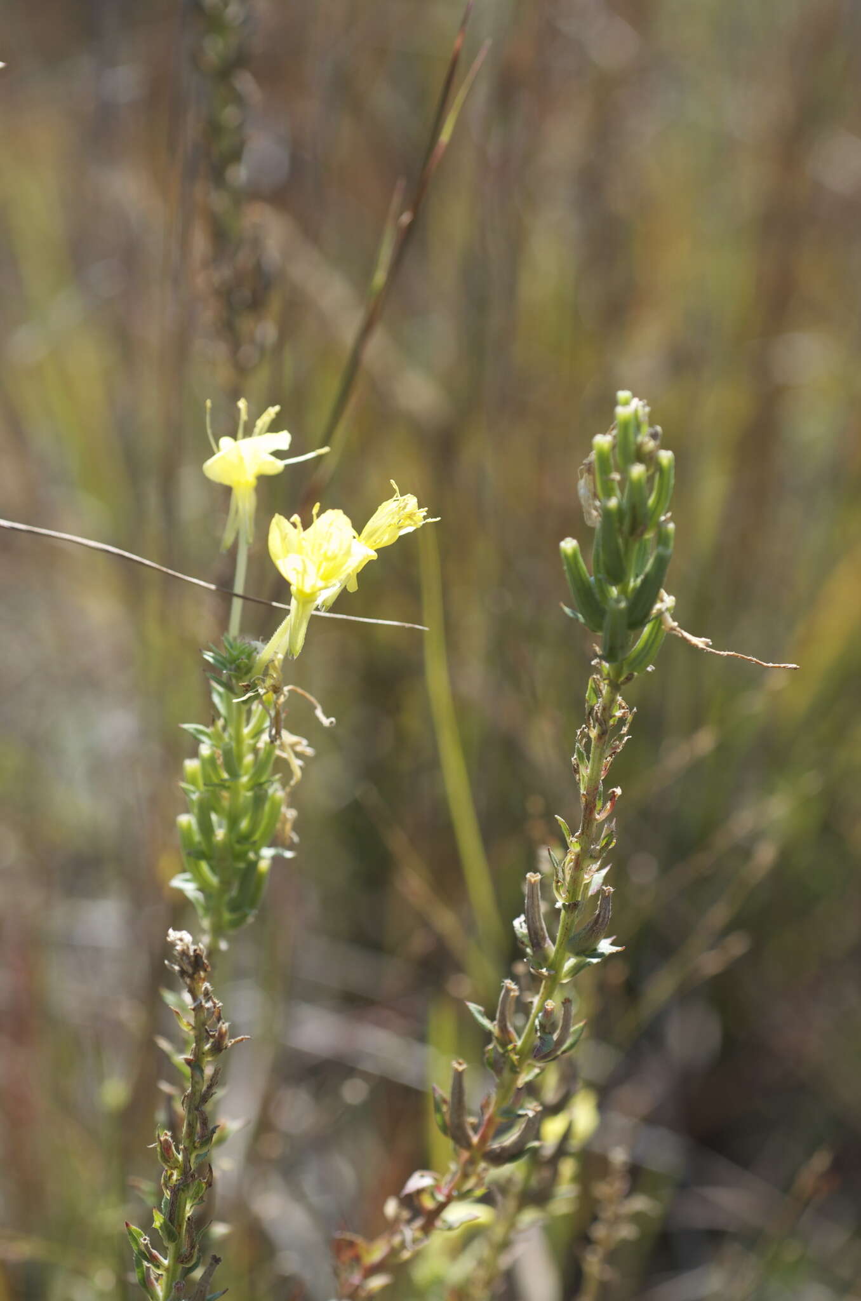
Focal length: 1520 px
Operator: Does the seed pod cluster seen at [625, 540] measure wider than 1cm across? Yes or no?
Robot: Yes
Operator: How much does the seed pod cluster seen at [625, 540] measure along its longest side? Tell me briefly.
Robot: I make the seed pod cluster seen at [625, 540] about 5.8cm.
